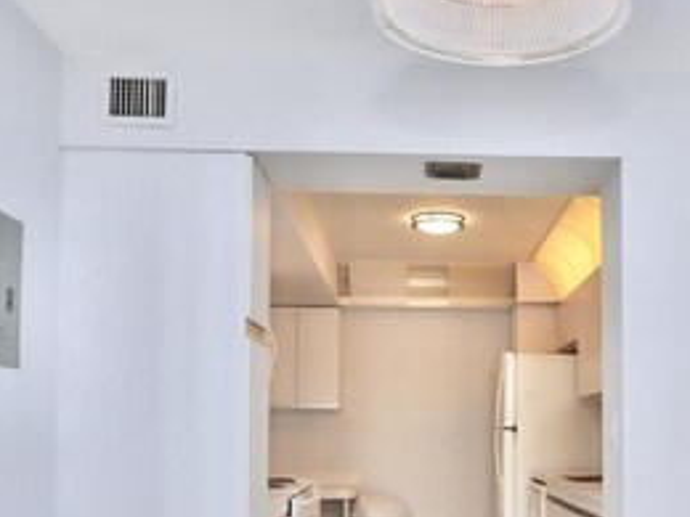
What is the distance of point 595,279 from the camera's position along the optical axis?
480cm

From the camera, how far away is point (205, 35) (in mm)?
3001

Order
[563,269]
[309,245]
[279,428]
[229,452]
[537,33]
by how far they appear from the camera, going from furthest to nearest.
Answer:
[279,428]
[563,269]
[309,245]
[229,452]
[537,33]

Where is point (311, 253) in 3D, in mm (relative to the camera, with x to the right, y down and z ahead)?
(-156, -19, 4927)

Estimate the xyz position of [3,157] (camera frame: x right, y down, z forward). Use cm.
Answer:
(-91, -26, 275)

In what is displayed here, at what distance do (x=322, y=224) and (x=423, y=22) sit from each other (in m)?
3.45

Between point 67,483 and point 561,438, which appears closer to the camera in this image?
point 67,483

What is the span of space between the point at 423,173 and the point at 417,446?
3.73 m

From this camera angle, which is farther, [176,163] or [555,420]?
[555,420]

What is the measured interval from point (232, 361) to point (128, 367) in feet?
1.04

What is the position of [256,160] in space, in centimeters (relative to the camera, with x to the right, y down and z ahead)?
(-28, -32, 323)

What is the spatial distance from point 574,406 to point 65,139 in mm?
3522

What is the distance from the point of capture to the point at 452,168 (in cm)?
322

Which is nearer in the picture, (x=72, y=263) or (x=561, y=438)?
(x=72, y=263)

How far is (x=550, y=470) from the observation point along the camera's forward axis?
17.8 ft

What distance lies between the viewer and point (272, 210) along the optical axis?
3891 mm

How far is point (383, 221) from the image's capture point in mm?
5351

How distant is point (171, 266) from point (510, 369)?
118 inches

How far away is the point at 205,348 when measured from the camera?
3032 millimetres

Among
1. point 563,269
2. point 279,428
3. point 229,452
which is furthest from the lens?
point 279,428

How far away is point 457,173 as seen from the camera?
129 inches

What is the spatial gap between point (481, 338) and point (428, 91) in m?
3.89

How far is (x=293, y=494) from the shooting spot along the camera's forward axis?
3.97 meters
